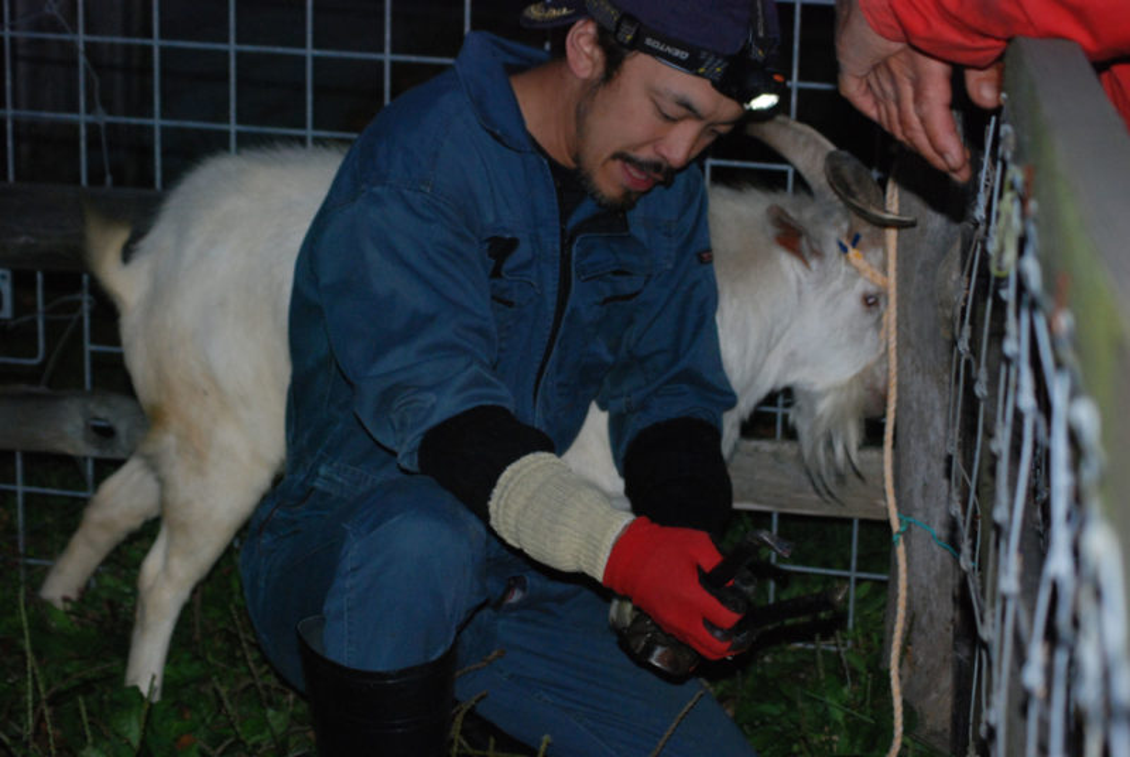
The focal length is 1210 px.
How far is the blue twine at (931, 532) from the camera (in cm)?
259.6
